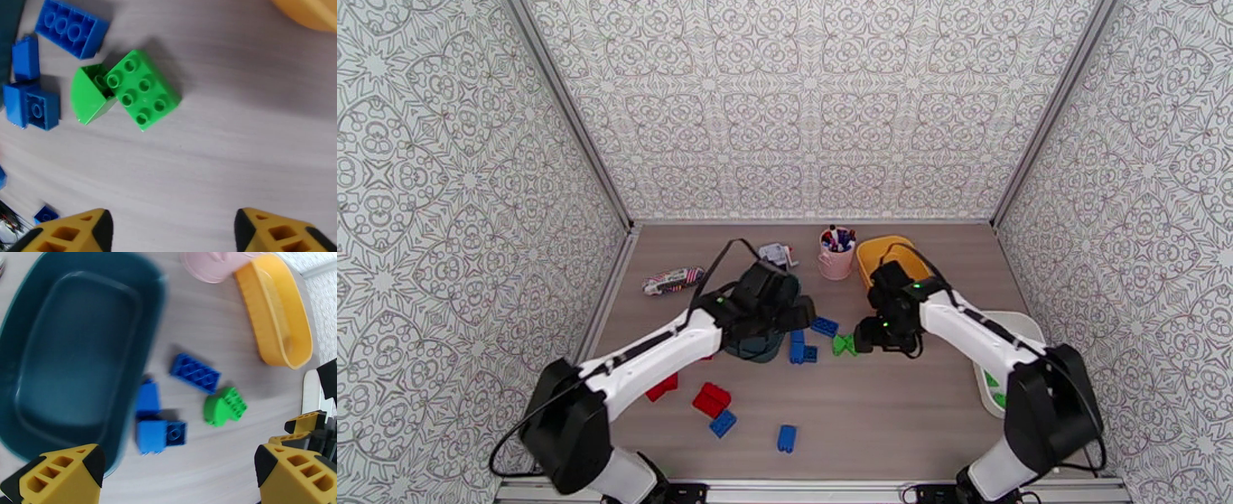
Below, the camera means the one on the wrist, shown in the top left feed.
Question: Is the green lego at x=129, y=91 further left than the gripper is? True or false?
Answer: true

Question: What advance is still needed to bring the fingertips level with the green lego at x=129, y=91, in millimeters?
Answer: 67

